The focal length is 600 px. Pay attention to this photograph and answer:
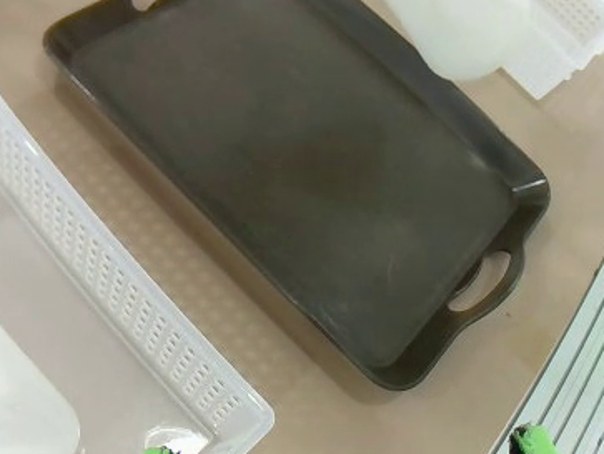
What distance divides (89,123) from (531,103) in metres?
0.460

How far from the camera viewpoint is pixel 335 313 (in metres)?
0.425

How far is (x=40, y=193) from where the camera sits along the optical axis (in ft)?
1.156

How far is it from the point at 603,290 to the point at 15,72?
0.734 metres

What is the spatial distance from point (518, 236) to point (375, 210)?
0.424 feet

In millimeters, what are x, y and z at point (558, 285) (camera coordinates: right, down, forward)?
(236, 50, 519)

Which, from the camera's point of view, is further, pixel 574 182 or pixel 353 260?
pixel 574 182

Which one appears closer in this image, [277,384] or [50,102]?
[277,384]

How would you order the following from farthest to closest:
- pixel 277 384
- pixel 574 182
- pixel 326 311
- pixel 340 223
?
1. pixel 574 182
2. pixel 340 223
3. pixel 326 311
4. pixel 277 384

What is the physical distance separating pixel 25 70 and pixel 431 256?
0.359 metres

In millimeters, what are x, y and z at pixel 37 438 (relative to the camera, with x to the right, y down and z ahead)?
(-131, 101, 264)

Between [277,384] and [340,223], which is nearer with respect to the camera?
[277,384]

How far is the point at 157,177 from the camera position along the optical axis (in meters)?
0.435

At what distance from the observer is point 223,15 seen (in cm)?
52.6

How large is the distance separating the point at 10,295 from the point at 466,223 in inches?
14.37

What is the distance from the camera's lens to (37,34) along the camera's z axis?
45.8 centimetres

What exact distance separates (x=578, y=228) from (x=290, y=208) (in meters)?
0.307

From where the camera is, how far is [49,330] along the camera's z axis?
357mm

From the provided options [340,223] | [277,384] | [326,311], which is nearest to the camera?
[277,384]

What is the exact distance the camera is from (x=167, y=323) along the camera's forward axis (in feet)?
1.053

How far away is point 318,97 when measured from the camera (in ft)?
1.691

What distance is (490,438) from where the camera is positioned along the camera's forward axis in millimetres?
424

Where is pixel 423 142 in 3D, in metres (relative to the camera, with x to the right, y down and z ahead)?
(0.108, -0.077, 0.532)
